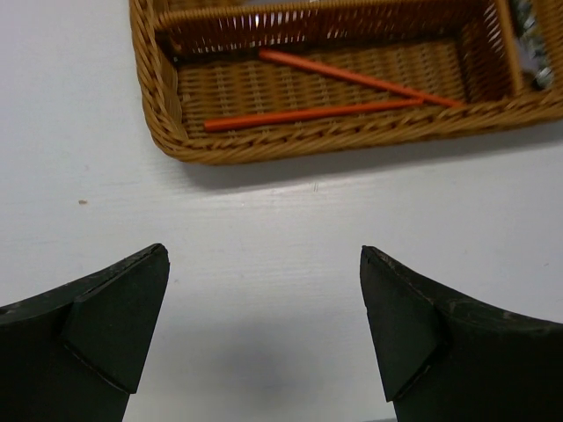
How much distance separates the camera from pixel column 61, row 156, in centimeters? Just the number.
29.1

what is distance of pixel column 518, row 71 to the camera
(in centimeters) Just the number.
25.0

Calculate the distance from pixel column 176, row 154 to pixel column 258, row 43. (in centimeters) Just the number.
12.4

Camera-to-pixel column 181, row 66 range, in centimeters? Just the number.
29.1

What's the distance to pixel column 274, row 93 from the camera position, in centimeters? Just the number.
29.6

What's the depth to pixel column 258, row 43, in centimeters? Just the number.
28.4

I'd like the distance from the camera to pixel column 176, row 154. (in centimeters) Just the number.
23.4

